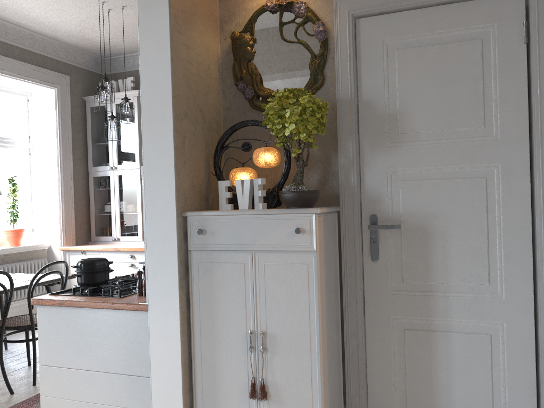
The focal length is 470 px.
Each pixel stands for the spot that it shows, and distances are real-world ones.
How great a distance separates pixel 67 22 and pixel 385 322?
4673mm

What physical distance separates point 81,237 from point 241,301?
4.66 m

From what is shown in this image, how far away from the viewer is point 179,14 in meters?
2.20

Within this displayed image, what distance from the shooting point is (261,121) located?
2302 millimetres

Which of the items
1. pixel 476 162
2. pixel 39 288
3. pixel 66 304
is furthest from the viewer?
pixel 39 288

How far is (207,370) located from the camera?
215cm

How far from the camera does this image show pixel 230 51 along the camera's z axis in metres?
2.54

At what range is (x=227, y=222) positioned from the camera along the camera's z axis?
210 centimetres

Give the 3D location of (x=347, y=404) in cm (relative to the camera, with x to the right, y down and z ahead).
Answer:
(27, 98, 230)

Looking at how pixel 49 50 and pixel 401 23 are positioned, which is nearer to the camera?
pixel 401 23

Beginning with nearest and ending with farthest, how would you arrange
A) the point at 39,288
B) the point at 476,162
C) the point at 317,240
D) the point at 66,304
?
the point at 317,240, the point at 476,162, the point at 66,304, the point at 39,288

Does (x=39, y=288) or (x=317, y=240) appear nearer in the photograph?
(x=317, y=240)

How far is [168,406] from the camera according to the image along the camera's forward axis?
7.14ft

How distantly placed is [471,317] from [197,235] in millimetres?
1303

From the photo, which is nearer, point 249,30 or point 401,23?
point 401,23

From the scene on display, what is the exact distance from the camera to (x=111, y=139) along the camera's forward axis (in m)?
5.97

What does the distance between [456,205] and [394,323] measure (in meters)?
0.63

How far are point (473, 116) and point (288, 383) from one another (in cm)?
144

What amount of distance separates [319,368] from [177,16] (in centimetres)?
170

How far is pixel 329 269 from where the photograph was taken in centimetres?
213

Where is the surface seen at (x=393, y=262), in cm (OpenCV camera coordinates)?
(49, 28, 225)

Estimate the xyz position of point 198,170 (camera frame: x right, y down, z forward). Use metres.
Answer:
(-0.46, -0.16, 2.32)

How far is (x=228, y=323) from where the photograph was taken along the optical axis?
2.11m
